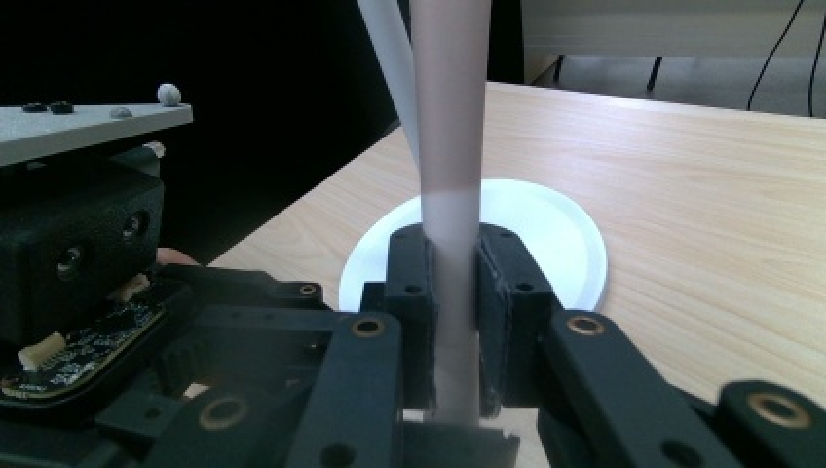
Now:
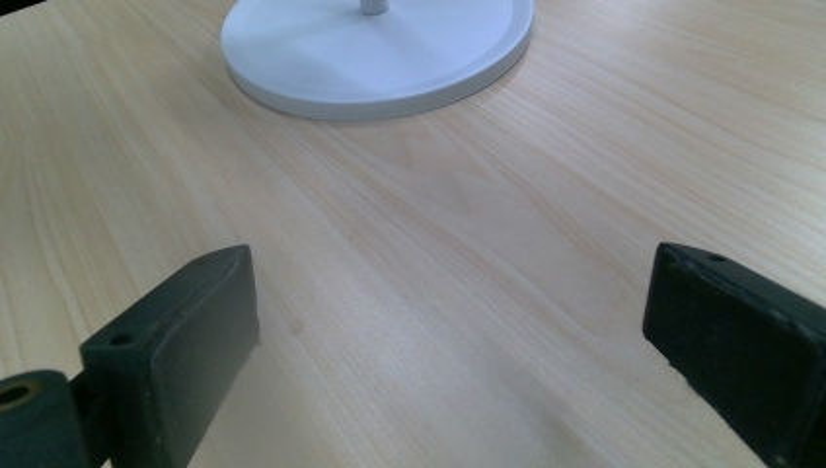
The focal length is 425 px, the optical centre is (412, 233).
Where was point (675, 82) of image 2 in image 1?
[762, 303]
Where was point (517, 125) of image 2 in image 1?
hidden
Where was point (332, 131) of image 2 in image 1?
hidden
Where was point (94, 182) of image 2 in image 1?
out of view
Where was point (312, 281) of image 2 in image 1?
out of view
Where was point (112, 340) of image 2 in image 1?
on the gripper
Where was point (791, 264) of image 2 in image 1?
out of view
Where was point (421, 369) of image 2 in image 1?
out of view
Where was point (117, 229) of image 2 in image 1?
out of view
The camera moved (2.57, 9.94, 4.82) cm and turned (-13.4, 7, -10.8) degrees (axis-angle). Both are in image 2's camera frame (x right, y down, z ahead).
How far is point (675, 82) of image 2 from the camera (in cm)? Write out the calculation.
Same point in image 1: (762, 303)
Lens distortion: small
Corrected for the turn = (762, 303) rotated by (13.4, -7, 10.8) degrees = (667, 255)
Shift in y = 255 - 82 = 173 px
Pixels from centre = 255 - 233 = 22 px
Depth = (focal length * move down - pixels from centre * move ahead) / shift = (425 * 9.94 - 22 * 4.82) / 173 = (4224.5 - 106.04) / 173 = 4118.46 / 173 = 23.8 cm
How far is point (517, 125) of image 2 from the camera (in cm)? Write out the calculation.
Same point in image 1: hidden, so can't triangulate
Depth by eye ≈ 22.2 cm
